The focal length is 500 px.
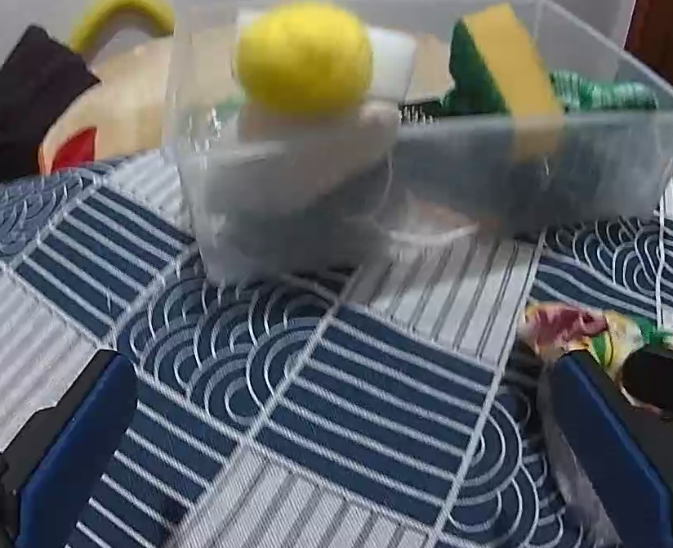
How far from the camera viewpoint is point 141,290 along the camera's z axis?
0.206m

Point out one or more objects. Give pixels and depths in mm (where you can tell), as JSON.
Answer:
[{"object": "yellow-green sponge", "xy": [516, 69], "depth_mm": 193}, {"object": "white foam block", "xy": [389, 57], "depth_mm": 172}, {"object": "green cloth", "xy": [606, 92], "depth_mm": 197}, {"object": "clear plastic bin", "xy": [630, 168]}, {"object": "yellow ball", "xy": [304, 57], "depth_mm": 146}]

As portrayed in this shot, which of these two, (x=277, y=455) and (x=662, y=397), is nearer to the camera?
(x=662, y=397)

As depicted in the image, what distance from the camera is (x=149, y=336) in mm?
193

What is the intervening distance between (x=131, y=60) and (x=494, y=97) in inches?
27.85

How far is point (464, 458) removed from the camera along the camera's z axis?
6.59 inches

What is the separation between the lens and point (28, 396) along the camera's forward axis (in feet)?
0.552

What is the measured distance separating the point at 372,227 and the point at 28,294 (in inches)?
6.22

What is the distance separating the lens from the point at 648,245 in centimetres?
23.9

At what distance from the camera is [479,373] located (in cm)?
19.2

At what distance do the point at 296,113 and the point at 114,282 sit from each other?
0.114 metres

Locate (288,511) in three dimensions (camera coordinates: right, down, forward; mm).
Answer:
(-16, 79, 153)

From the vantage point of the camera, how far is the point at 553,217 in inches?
9.14

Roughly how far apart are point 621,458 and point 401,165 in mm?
130

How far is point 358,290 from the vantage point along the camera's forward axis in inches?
8.47

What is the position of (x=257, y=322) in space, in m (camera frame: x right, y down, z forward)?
(-0.032, 0.020, 0.203)

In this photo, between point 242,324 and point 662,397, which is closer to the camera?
point 662,397

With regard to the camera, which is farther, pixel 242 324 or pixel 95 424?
pixel 242 324
